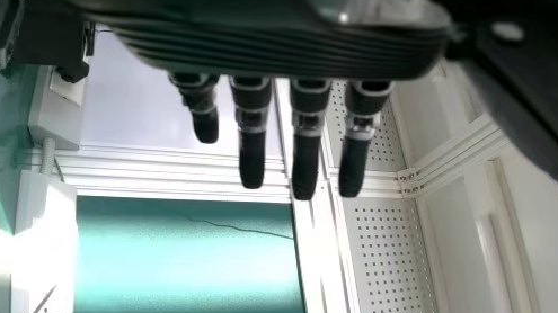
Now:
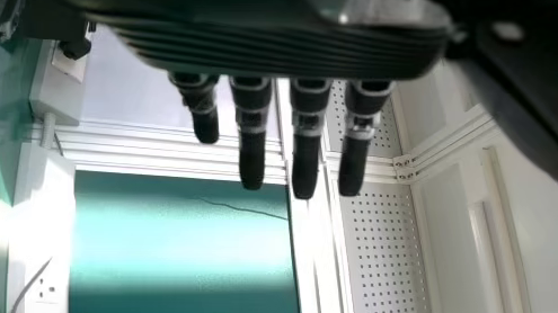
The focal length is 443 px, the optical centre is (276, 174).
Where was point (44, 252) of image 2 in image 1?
[47, 280]
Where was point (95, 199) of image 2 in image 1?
[97, 224]
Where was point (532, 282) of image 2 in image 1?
[543, 294]
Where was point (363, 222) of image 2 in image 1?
[369, 238]
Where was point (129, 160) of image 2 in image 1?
[130, 183]
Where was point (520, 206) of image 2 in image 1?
[528, 218]
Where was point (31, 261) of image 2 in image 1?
[34, 289]
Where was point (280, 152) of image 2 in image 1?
[282, 169]
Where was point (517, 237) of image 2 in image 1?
[526, 249]
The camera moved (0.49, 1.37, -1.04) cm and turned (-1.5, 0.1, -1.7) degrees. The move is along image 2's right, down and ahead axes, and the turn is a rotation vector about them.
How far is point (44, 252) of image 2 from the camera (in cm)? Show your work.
Match in image 1: (47, 280)
Lens distortion: too large to triangulate
Depth by eye ≈ 53.6 cm
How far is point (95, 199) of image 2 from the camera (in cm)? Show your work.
Match in image 1: (97, 224)
Lens distortion: too large to triangulate
Depth by eye ≈ 64.5 cm
